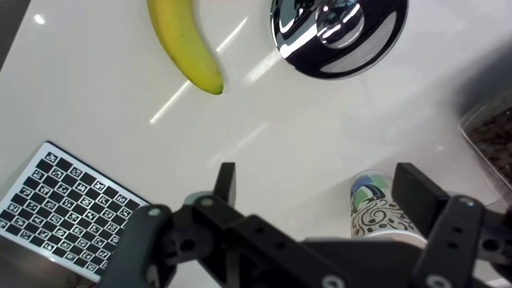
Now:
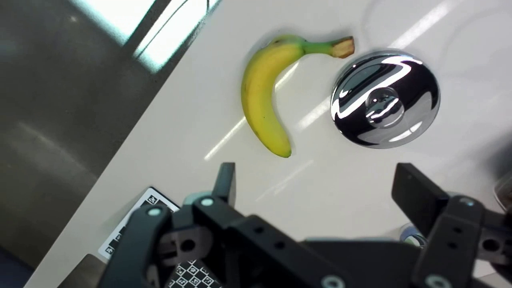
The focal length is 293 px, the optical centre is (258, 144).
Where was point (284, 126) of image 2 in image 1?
[212, 51]
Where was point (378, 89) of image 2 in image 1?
out of view
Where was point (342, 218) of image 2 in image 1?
[288, 170]
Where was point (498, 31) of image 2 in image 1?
out of view
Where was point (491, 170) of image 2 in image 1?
[457, 104]
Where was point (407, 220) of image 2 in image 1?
[360, 169]
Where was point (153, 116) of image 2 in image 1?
[30, 38]
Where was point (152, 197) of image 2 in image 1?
[50, 155]
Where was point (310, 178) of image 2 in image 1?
[249, 122]
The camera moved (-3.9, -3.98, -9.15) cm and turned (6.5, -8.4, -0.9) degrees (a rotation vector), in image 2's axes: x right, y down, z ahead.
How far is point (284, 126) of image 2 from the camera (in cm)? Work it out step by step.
Same point in image 1: (212, 51)
Lens distortion: small
Without the rotation = (212, 51) rotated by (-6.5, 8.4, 0.9) degrees = (257, 87)
Parallax in y = 87 − 126 = -39 px
Pixels from centre = 87 − 144 = -57 px
Depth = (focal length × move down − pixels from centre × move ahead) / parallax = (293 × (-3.98) − (-57) × (-9.15)) / (-39) = (-1166.14 − 521.55) / (-39) = -1687.69 / (-39) = 43.3 cm
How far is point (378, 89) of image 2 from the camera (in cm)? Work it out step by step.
Same point in image 1: out of view, so can't triangulate
Depth ≈ 37.1 cm
